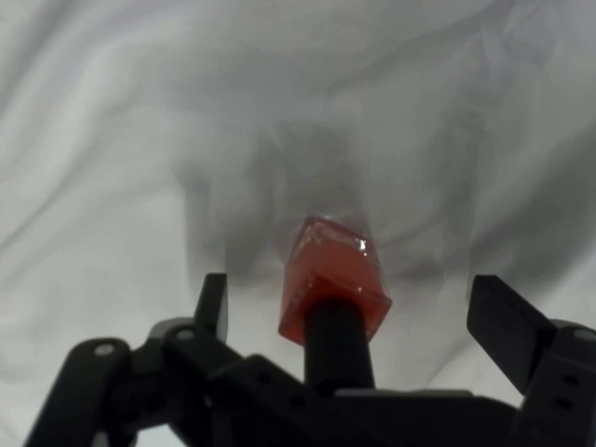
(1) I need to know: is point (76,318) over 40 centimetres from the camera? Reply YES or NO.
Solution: NO.
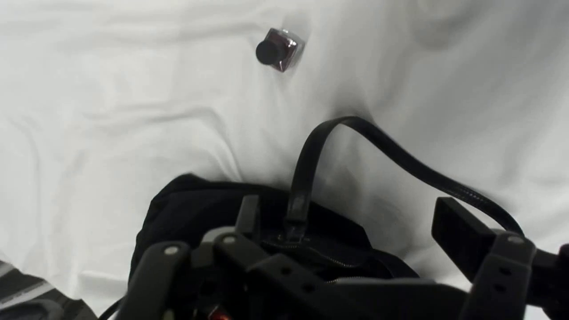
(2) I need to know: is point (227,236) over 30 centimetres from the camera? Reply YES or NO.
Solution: NO.
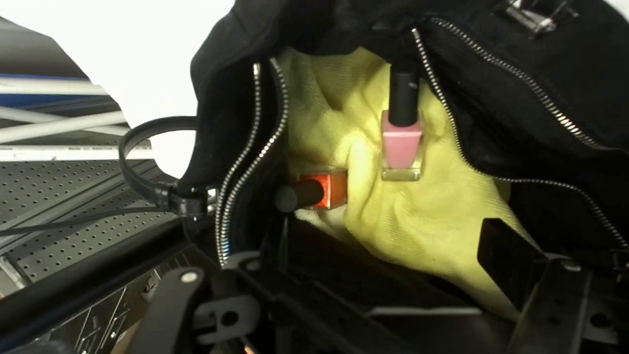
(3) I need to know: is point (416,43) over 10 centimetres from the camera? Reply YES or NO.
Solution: YES.
